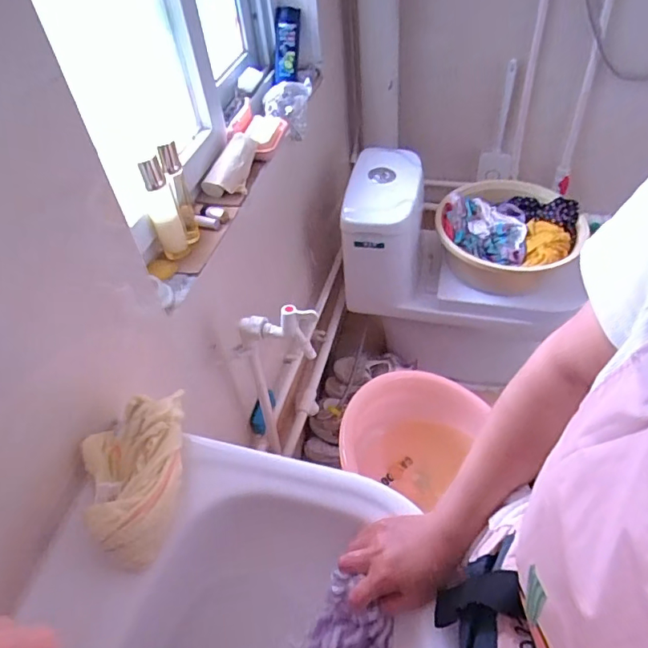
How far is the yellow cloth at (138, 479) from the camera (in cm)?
54.2
